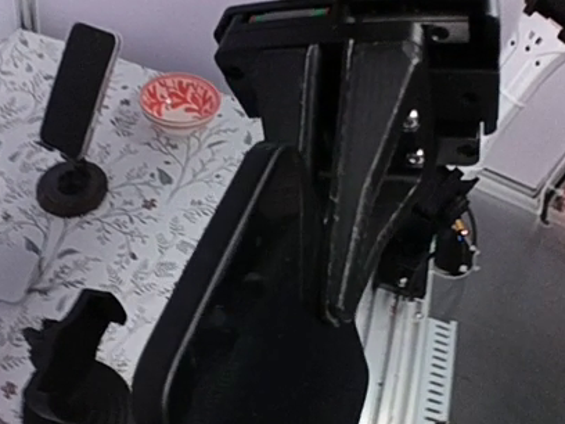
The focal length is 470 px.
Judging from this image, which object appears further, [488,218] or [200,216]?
[488,218]

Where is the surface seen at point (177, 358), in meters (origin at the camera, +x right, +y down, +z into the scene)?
(-0.017, 0.024, 0.074)

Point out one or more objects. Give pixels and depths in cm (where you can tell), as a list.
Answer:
- phone stand [76,403]
- propped phone [82,68]: 47.1 cm

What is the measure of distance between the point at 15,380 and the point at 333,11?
43.8 centimetres

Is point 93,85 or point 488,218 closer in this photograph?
point 93,85

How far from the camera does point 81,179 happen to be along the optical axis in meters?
0.557

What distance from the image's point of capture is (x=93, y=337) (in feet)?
0.818

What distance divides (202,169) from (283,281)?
1.764 ft

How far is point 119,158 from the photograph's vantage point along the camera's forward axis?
608 millimetres

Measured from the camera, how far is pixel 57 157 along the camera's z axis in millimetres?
586

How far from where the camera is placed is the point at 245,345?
9.3 centimetres

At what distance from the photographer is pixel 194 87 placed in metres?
0.670

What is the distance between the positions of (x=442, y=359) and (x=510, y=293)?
0.170 m

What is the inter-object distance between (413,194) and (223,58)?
82 mm

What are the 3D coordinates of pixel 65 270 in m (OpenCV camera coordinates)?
(-0.240, 0.065, 0.484)

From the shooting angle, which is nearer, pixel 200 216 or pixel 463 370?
pixel 463 370

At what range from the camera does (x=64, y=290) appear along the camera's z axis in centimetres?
46.9

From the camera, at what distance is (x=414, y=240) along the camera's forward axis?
576 millimetres
